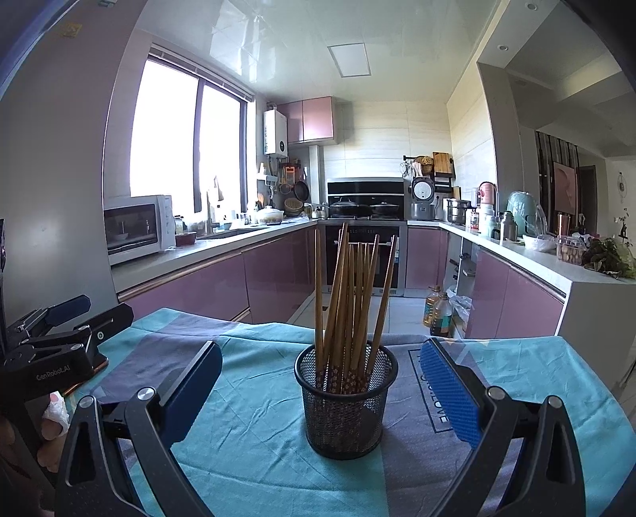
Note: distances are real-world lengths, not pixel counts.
Work out how far the point at (381, 261) is from the point at (375, 124). Round it. Reply in plain English.

Straight line: 1.7 meters.

cloth-covered worktop visible? Return a boolean.

true

Distance of the point at (349, 389) from the lens? Round it. Reply in plain English.

I'd estimate 0.2 meters.

